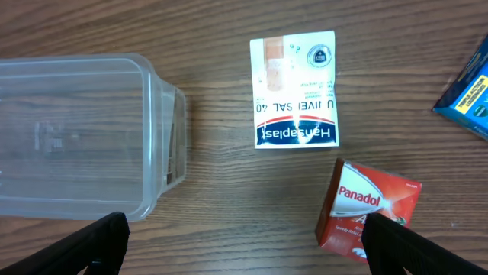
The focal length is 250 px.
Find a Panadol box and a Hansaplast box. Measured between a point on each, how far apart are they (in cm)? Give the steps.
Panadol box: at (370, 206), depth ≈ 22.8 cm
Hansaplast box: at (296, 92), depth ≈ 23.1 cm
Offset across the image ≈ 12.6 cm
Depth offset = 23.1 − 22.8 = 0.3 cm
Total distance = √(offset across the image² + depth offset²) = √(12.6² + 0.3²) = 12.6 cm
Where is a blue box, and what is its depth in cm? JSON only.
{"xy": [469, 92], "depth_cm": 21.1}
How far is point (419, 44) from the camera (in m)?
0.245
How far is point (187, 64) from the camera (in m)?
0.288
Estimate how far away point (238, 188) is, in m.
0.280
